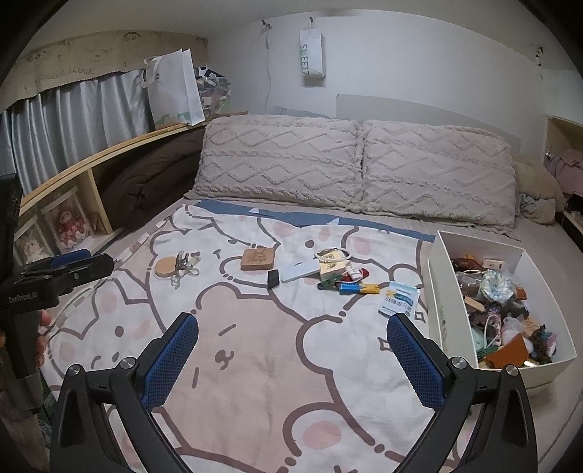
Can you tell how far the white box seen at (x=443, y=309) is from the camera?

29.4 centimeters

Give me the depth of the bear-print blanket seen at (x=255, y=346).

33.2 centimeters

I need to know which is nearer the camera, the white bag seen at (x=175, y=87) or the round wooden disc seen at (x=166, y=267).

the round wooden disc

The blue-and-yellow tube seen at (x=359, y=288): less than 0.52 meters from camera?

yes

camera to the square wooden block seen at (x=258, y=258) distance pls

50.8 centimeters

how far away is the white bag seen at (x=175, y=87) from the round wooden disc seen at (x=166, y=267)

80.1 centimeters

